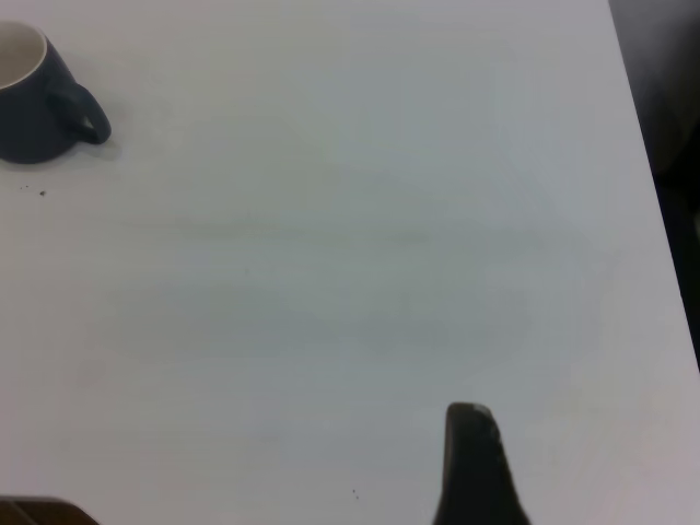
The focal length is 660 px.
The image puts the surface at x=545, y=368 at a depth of 48.8 centimeters.
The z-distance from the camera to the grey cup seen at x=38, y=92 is 50.9 centimeters.
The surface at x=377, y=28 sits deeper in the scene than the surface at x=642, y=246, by 12.0 centimeters.
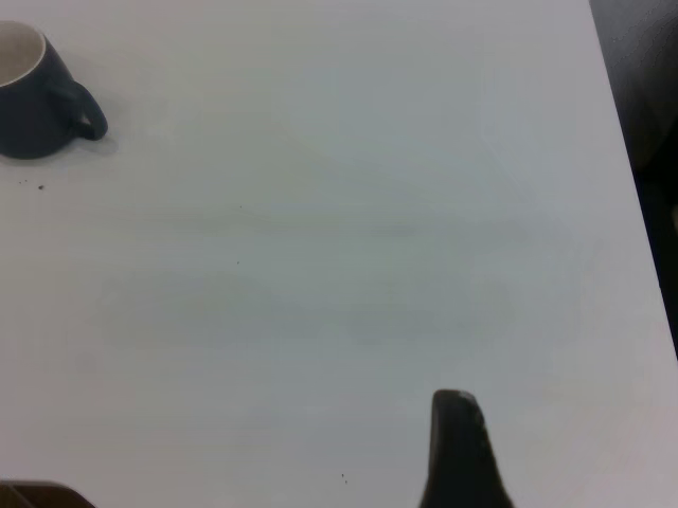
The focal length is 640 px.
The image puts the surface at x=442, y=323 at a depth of 50.0 centimeters.
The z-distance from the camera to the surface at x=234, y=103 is 60.9 centimeters.
